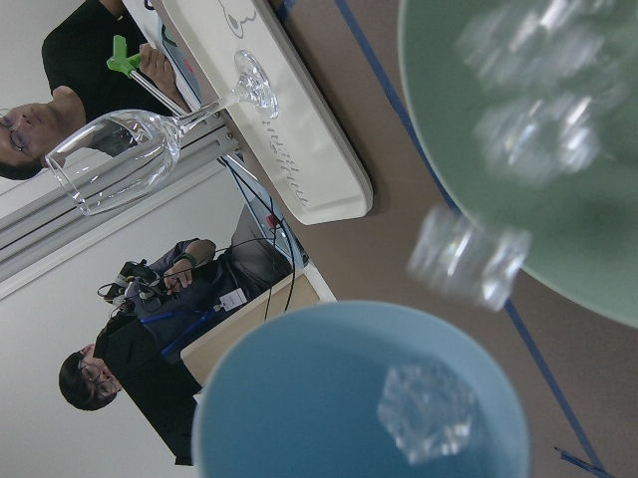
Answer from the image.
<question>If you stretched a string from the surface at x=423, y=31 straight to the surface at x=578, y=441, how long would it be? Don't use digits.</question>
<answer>thirty-two centimetres</answer>
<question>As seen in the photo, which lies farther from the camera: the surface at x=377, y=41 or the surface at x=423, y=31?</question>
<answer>the surface at x=377, y=41</answer>
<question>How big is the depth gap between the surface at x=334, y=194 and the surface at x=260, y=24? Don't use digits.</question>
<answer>eight centimetres</answer>
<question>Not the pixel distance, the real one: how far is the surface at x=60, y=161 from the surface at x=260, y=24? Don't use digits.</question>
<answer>twenty centimetres</answer>
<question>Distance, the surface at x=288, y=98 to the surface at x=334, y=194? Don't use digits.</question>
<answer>ten centimetres</answer>
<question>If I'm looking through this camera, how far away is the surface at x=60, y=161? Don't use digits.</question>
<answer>thirty-eight centimetres</answer>
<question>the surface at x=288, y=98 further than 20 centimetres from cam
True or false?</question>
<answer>true</answer>
